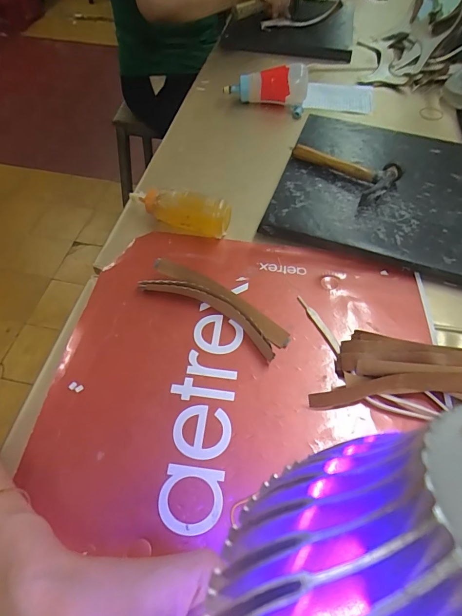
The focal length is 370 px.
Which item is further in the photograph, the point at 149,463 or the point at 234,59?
the point at 234,59

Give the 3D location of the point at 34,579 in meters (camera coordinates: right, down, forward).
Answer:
(-0.095, 0.131, 0.178)

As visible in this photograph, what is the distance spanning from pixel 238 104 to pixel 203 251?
0.396 meters

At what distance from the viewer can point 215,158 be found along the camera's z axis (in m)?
0.658

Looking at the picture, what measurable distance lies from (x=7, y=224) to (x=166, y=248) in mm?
1364

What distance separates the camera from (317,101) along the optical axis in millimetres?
729

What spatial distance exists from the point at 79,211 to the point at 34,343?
584 mm

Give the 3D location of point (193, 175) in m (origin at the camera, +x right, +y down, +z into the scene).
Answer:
(-0.069, -0.244, 0.676)

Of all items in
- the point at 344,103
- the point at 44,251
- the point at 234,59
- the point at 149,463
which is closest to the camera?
the point at 149,463

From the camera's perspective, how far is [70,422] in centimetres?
35.6

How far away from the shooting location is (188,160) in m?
0.650

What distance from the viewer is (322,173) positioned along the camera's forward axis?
0.559m

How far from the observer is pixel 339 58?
80.2 cm

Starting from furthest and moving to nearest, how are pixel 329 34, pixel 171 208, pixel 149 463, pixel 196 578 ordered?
pixel 329 34
pixel 171 208
pixel 149 463
pixel 196 578

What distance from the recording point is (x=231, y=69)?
0.783 meters

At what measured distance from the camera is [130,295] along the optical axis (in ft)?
1.457

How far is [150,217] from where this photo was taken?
51.5 centimetres

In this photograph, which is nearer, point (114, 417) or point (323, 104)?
point (114, 417)

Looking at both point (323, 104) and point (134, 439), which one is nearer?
point (134, 439)

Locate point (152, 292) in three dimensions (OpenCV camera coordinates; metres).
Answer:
(-0.095, -0.019, 0.444)

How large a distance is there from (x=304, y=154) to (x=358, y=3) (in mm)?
890

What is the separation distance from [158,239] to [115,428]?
0.256 meters

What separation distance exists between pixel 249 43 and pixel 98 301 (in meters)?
0.796
